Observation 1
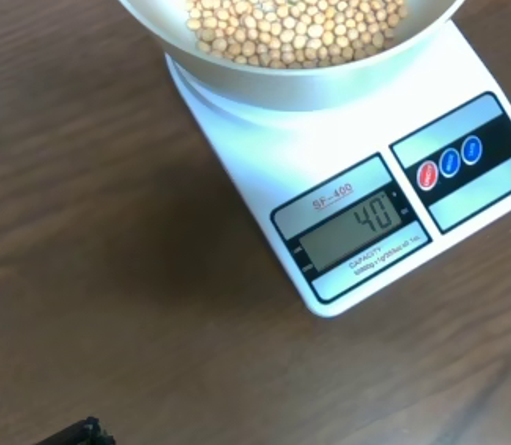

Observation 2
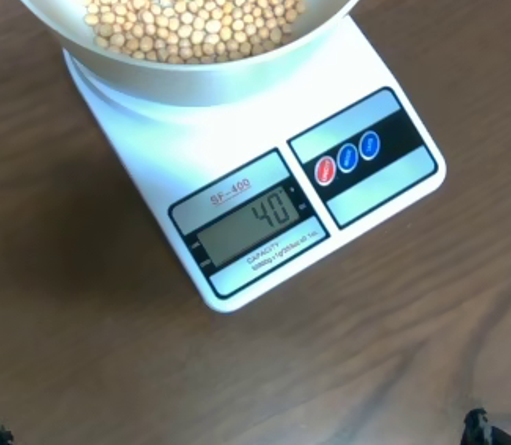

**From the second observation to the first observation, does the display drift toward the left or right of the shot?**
right

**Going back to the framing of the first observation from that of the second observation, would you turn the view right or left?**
left

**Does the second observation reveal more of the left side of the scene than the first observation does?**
no

